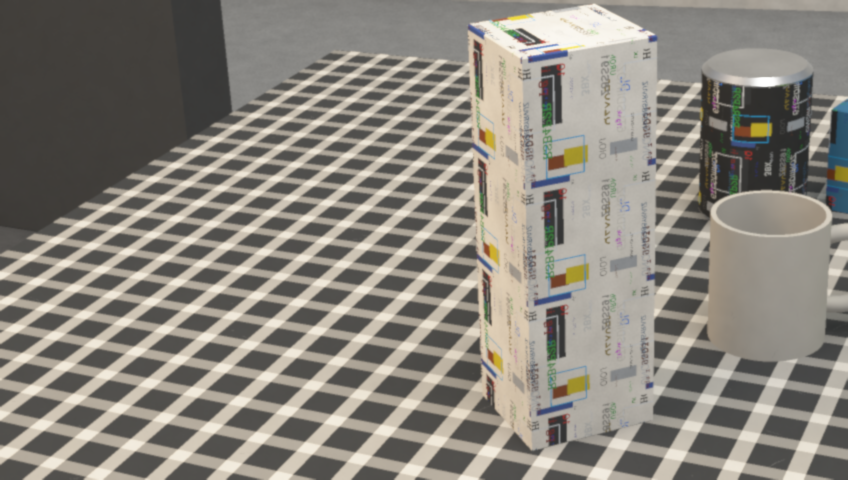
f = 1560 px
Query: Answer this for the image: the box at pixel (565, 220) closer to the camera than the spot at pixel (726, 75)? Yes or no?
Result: Yes.
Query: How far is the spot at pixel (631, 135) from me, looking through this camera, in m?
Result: 0.772
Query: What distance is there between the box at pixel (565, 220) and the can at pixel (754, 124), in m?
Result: 0.302
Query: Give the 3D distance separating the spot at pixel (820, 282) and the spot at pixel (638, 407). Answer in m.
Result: 0.139
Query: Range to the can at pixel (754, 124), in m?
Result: 1.031
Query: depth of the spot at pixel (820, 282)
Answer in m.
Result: 0.889
